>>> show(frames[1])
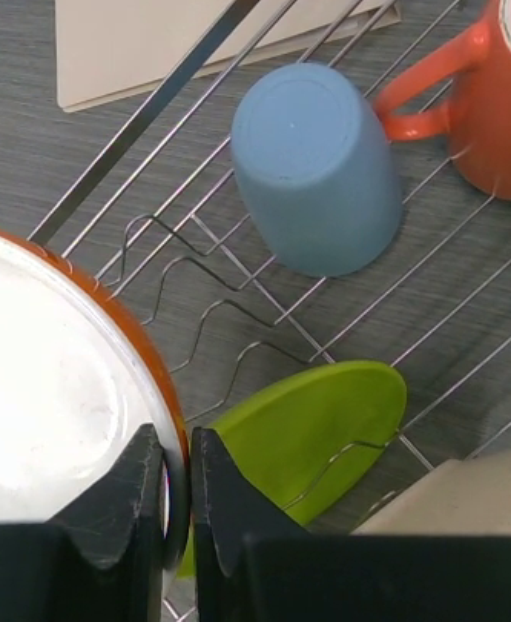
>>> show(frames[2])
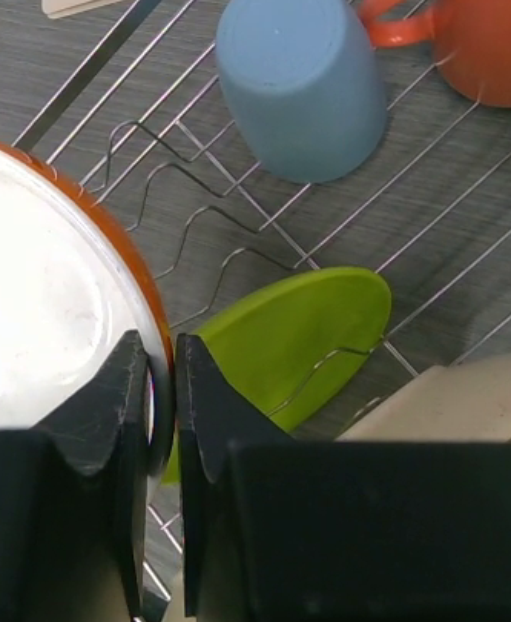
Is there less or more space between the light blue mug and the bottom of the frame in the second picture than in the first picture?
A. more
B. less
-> A. more
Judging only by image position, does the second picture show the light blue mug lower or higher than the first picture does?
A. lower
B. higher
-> B. higher
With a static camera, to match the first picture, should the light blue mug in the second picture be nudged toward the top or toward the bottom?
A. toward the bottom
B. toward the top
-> A. toward the bottom
